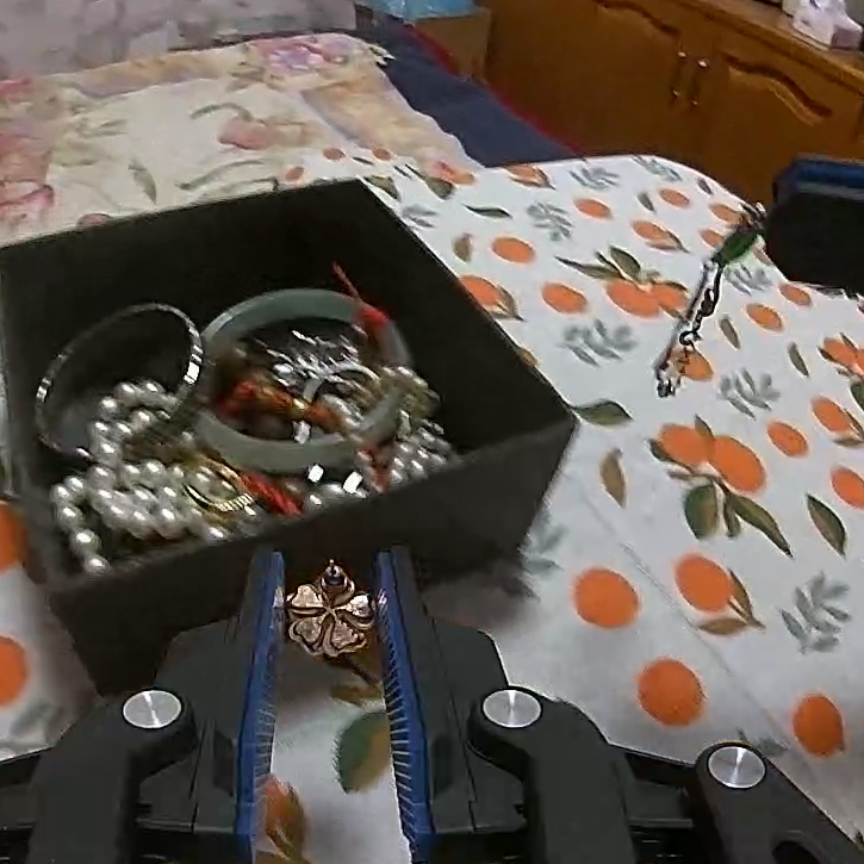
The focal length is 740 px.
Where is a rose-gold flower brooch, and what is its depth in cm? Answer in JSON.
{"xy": [329, 616], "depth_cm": 12.6}
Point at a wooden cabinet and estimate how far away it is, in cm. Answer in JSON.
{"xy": [690, 51], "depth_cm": 127.6}
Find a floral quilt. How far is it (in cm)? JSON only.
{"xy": [48, 161], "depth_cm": 97.0}
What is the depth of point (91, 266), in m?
0.226
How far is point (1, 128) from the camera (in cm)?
104.3
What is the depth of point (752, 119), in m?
1.201
